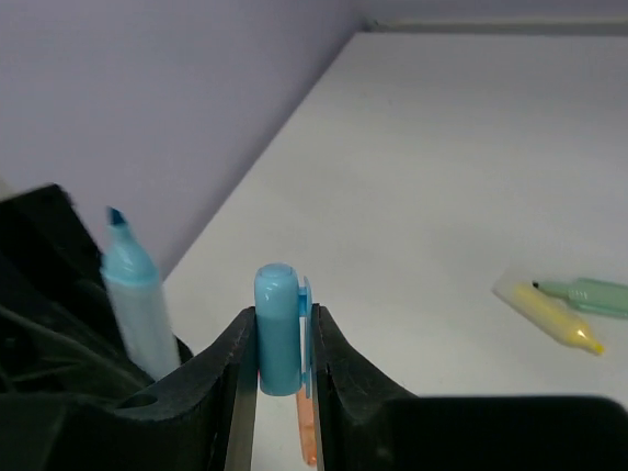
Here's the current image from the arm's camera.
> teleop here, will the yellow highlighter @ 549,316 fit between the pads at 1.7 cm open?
No.
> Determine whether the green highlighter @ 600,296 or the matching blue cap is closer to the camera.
matching blue cap
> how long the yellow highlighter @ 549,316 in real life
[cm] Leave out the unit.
10.5
